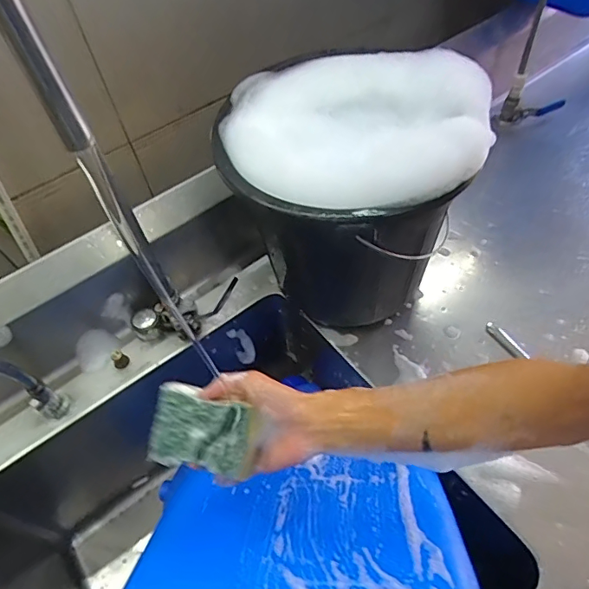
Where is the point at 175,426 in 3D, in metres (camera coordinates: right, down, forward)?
(-0.112, 0.124, 0.465)

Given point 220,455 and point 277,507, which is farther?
point 277,507

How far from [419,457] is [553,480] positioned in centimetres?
24.4

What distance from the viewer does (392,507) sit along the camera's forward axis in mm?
511

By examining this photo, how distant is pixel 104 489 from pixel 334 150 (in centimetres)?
70.4

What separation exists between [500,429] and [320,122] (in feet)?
1.280

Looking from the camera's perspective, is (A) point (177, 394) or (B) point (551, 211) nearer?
(A) point (177, 394)

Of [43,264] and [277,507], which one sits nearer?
[277,507]

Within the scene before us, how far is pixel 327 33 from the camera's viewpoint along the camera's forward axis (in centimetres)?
116.0

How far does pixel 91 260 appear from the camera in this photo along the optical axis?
2.092 feet

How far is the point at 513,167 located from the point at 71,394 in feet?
2.717

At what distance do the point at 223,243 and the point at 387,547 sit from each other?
53.6 cm

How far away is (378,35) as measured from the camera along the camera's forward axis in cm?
114.4

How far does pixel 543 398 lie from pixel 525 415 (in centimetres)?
2.0

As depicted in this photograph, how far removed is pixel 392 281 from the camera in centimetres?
64.0

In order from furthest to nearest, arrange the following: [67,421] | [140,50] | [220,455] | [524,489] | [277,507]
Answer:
[140,50], [67,421], [524,489], [277,507], [220,455]

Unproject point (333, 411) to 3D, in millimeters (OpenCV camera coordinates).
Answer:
(36, 105, 442)

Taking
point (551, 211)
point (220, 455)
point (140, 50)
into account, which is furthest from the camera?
point (551, 211)

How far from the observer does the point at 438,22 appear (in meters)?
1.081

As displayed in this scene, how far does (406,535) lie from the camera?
1.534 feet

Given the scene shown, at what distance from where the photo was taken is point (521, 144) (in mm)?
948

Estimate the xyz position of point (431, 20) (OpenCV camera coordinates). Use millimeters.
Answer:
(300, -598, 1072)

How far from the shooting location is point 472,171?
490mm
